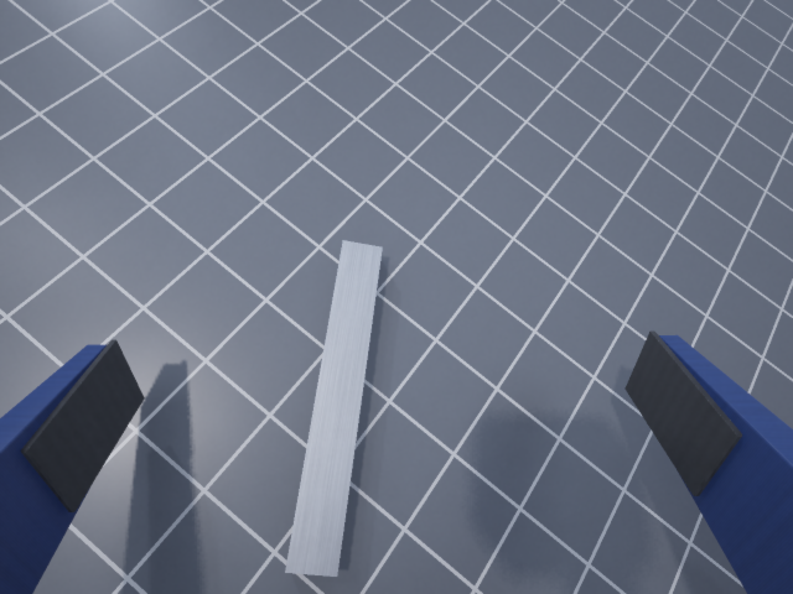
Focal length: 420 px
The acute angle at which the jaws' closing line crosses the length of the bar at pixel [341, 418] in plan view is 82 deg.
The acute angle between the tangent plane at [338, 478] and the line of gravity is 90 deg.
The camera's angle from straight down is 21 deg.
